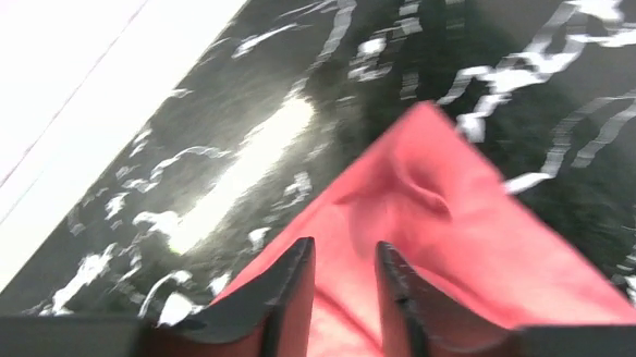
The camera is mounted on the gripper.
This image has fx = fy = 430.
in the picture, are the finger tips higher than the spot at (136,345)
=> Yes.
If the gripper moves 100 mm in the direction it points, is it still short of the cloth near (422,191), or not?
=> No.
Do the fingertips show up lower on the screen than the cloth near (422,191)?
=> Yes.
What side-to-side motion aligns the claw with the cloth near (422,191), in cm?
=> Maybe 3.4 cm right.
